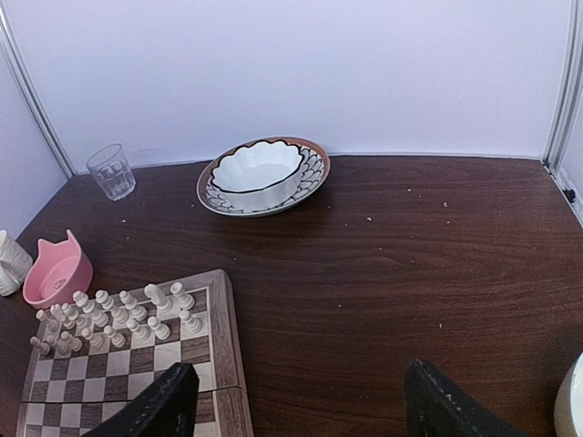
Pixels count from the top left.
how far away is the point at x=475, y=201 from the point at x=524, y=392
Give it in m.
~0.273 m
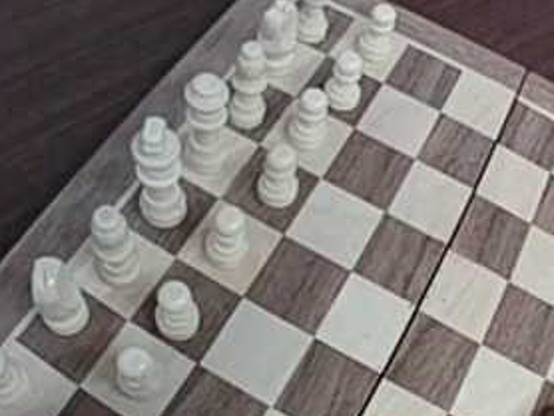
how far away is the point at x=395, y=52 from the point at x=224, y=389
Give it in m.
~0.178 m
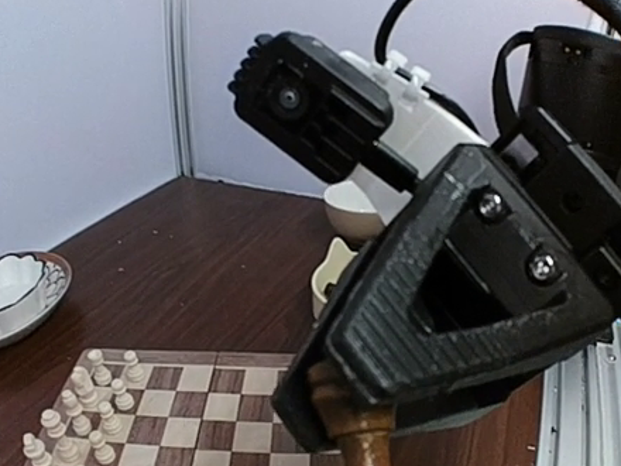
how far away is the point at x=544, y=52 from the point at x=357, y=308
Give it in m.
~0.161 m
